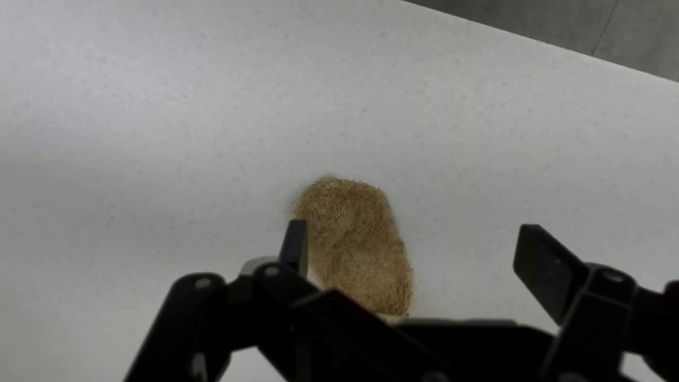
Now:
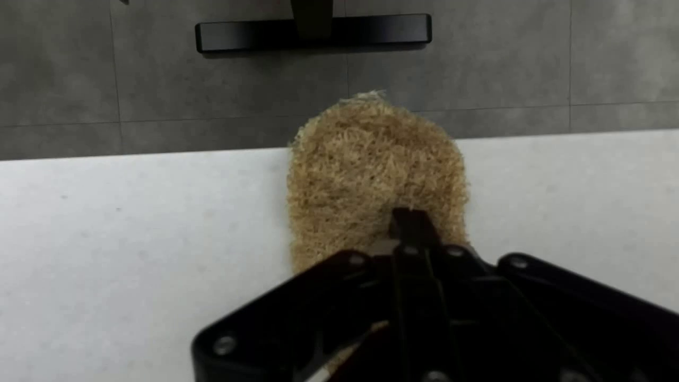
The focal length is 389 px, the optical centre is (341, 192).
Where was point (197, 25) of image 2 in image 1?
out of view
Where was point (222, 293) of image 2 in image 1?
[159, 30]
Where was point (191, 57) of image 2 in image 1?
out of view
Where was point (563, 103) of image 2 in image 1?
[584, 52]
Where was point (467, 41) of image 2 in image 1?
out of view
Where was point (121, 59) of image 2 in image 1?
out of view
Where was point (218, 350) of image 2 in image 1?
on the gripper
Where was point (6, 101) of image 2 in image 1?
out of view
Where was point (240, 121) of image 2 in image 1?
out of view
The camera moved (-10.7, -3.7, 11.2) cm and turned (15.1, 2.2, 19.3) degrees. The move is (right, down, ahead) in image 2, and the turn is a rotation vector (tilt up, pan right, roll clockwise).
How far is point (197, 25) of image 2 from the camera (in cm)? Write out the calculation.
In image 1: out of view, so can't triangulate
Depth ≈ 99.6 cm
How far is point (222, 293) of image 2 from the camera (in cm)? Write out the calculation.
In image 1: (159, 30)
Lens distortion: small
With the camera's turn undone = (159, 30) rotated by (-15.1, -2.2, -19.3) degrees = (125, 205)
Disparity in x = 125 - 222 = -97 px
Pixels from centre = 125 - 341 = -216 px
Depth = (focal length × move right - pixels from centre × move ahead) / disparity = (389 × (-10.7) - (-216) × 11.2) / (-97) = (-4162.3 - (-2419.2)) / (-97) = -1743.1 / (-97) = 18.0 cm
